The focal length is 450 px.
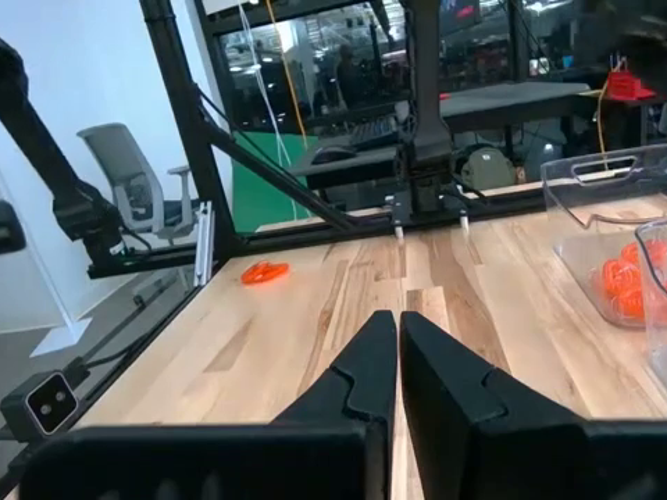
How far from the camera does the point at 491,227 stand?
69.5cm

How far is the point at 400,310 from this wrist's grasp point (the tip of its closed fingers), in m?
0.407

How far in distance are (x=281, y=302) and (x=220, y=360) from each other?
0.130 meters

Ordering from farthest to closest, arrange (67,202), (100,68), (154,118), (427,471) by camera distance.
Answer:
(154,118) > (100,68) > (67,202) > (427,471)

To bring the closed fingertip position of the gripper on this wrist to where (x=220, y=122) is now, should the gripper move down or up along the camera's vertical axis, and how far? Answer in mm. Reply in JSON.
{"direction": "up", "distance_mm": 229}

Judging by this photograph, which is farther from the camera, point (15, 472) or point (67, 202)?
point (67, 202)

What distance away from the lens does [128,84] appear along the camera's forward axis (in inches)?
127.19

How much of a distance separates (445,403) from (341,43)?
12.014 feet

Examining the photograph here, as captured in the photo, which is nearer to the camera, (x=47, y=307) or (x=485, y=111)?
(x=485, y=111)

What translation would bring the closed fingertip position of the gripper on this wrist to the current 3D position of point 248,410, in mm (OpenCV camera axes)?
(-90, 122, 291)

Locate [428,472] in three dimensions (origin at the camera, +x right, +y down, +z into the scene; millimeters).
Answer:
(17, 40, 80)

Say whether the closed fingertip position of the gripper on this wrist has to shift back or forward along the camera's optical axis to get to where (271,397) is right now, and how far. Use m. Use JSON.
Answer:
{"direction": "forward", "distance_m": 0.301}

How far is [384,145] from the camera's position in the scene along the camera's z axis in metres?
1.237

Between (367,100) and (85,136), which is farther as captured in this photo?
(367,100)

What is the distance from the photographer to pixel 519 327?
1.399 ft

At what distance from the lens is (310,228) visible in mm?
815

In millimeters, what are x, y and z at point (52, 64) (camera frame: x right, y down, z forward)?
(-1671, -1104, 2739)

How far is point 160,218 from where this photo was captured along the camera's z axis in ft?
8.987

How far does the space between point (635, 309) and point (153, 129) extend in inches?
138.78

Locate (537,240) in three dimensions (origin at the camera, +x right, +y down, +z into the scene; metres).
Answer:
(0.279, -0.012, 0.606)

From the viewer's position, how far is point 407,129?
68.9 cm

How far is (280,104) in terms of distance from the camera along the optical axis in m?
3.579

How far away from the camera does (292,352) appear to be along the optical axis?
0.475m

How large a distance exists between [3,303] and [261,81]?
7.495ft

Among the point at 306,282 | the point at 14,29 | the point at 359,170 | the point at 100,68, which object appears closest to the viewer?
the point at 306,282

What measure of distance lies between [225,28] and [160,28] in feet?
10.304

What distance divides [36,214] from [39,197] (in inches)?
3.93
